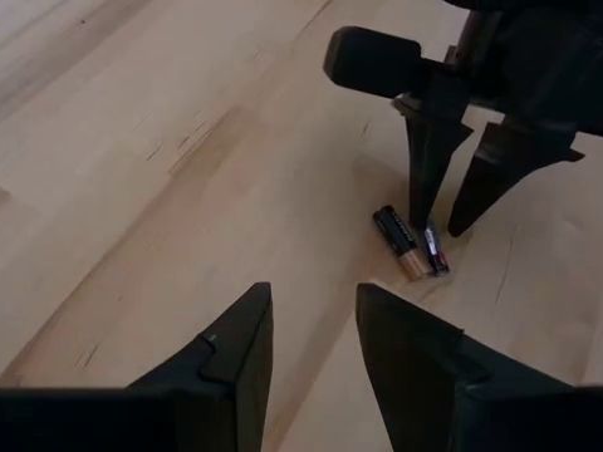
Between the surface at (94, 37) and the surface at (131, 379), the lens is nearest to the surface at (131, 379).
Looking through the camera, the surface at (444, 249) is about 27 centimetres away.
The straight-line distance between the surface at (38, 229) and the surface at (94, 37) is 16 centimetres.
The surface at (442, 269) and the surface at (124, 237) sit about 20 centimetres from each other.
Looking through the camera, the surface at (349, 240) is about 26 centimetres away.
